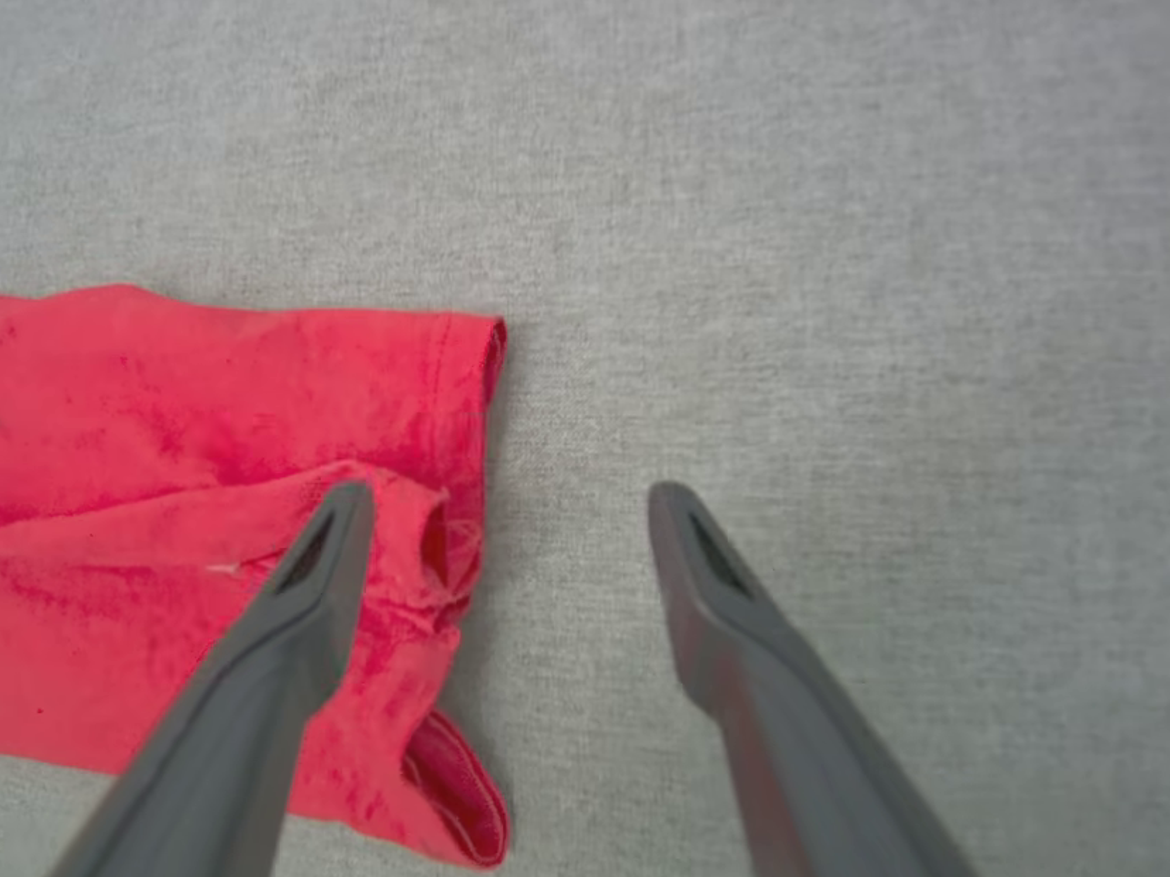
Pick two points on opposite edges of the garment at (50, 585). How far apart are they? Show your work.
Actual size ≈ 14.0 cm
Edge pixels: (35, 758), (76, 292)
Size in pixels = √((76 - 35)² + (758 - 292)²) = 468 px
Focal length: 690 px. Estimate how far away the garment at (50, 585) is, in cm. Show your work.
Distance from the camera = focal length · actual size / size in pixels = 690 · 14.0 / 468 = 20.6 cm
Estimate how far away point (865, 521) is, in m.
0.152
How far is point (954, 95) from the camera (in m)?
0.161
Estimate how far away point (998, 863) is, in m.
0.137
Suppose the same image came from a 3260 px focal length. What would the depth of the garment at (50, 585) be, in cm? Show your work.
Distance from the camera = focal length · actual size / size in pixels = 3260 · 14.0 / 468 = 97.5 cm
